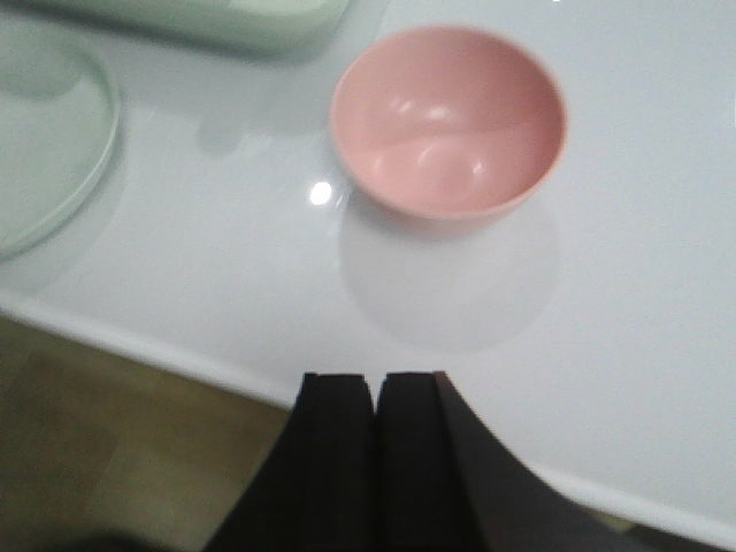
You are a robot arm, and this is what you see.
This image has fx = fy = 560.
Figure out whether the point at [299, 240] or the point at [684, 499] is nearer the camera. point at [684, 499]
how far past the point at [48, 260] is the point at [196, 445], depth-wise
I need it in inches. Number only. 28.7
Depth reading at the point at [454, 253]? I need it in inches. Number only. 13.9
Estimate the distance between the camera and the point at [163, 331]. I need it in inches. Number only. 12.9
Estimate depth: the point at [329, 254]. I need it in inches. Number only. 13.9
